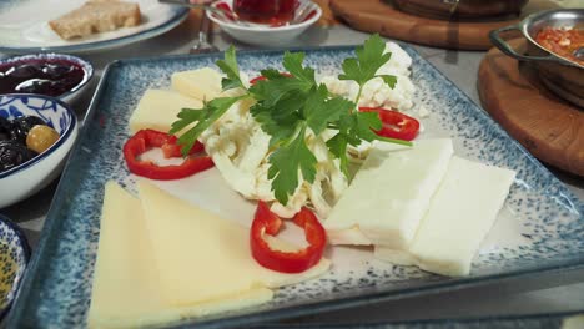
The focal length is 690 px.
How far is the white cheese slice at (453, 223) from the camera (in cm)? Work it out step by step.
Edges: (475, 161), (420, 268)
True size ~ 6.3 cm
Apparent size = sqrt((475 - 420)**2 + (268 - 161)**2) = 120 px
Distance from the camera = focal length * true size / apparent size = 690 * 6.3 / 120 = 36.2 cm
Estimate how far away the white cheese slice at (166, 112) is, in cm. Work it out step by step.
Edges: (134, 108), (200, 107)
True size ~ 4.3 cm
Apparent size = sqrt((200 - 134)**2 + (108 - 107)**2) = 66 px
Distance from the camera = focal length * true size / apparent size = 690 * 4.3 / 66 = 45.0 cm
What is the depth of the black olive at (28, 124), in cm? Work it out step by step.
Edges: (11, 124), (46, 124)
True size ~ 2.1 cm
Apparent size = 46 - 11 = 35 px
Distance from the camera = focal length * true size / apparent size = 690 * 2.1 / 35 = 41.4 cm
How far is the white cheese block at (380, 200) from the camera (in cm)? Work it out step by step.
Edges: (331, 243), (451, 140)
True size ~ 8.4 cm
Apparent size = sqrt((451 - 331)**2 + (243 - 140)**2) = 158 px
Distance from the camera = focal length * true size / apparent size = 690 * 8.4 / 158 = 36.7 cm
